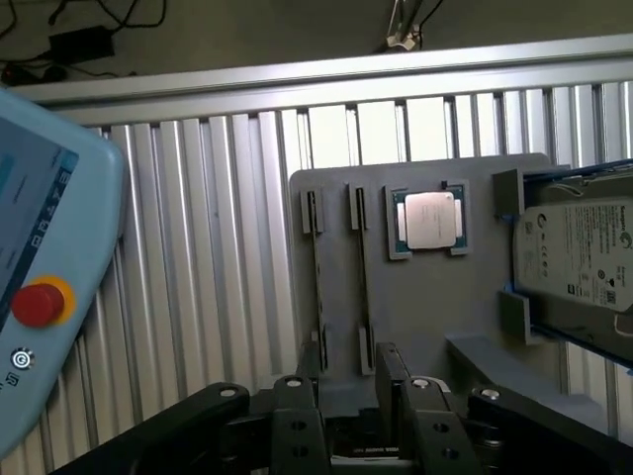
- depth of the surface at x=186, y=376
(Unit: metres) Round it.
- 0.33 metres.
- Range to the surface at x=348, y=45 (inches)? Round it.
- 44 inches.
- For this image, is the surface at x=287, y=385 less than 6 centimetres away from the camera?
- No.
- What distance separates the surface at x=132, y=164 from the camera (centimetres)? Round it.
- 32 centimetres.
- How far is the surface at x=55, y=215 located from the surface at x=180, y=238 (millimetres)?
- 91 millimetres.
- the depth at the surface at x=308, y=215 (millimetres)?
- 293 millimetres.
